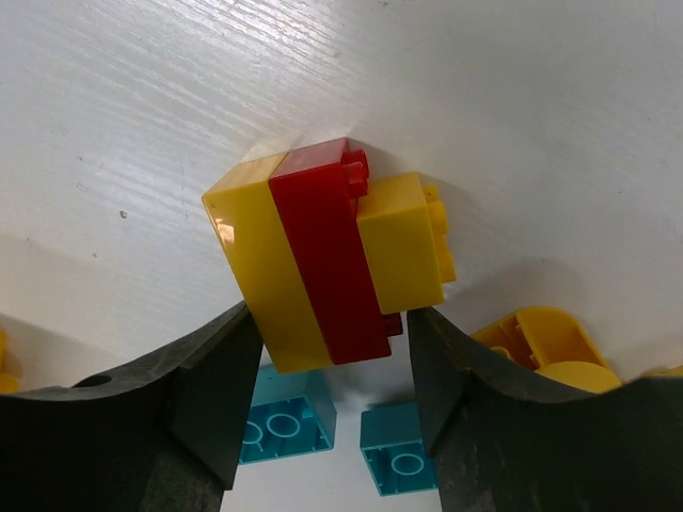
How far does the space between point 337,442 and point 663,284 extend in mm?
150

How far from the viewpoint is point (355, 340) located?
5.14 inches

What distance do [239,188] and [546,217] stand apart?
100mm

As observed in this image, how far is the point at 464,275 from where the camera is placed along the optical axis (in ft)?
0.499

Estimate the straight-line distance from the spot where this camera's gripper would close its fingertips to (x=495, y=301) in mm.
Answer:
61

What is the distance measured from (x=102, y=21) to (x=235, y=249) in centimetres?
7.7

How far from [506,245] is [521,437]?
10.5 cm

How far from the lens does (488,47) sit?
0.388ft

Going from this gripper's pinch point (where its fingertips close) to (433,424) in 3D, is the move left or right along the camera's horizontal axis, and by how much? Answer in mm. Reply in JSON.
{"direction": "right", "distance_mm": 26}

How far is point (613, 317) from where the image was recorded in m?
0.157

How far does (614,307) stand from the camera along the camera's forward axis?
0.155 metres

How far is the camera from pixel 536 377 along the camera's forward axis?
0.257 ft

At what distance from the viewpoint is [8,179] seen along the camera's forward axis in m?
0.144

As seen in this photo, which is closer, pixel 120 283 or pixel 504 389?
pixel 504 389

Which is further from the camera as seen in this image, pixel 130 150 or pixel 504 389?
pixel 130 150

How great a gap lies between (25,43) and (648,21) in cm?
17.9

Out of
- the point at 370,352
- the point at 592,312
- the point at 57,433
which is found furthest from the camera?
the point at 592,312

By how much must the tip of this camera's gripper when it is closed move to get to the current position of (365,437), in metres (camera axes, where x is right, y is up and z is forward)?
(0.012, -0.056, 0.019)

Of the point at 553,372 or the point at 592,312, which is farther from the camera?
the point at 592,312

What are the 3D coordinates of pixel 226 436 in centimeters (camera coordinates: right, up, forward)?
(-3.2, -4.7, 10.7)

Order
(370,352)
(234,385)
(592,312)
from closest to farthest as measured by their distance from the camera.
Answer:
(234,385)
(370,352)
(592,312)

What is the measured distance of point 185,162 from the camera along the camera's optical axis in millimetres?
138

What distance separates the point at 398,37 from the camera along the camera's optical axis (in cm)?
11.8

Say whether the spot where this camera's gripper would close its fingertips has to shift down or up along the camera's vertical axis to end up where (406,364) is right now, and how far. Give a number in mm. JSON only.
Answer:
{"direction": "down", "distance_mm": 27}

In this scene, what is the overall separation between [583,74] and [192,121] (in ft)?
0.388

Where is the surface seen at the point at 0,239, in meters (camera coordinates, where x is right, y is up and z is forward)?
(-0.131, 0.005, 0.155)

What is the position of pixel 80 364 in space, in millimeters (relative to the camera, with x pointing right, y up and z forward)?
(-119, -49, 182)
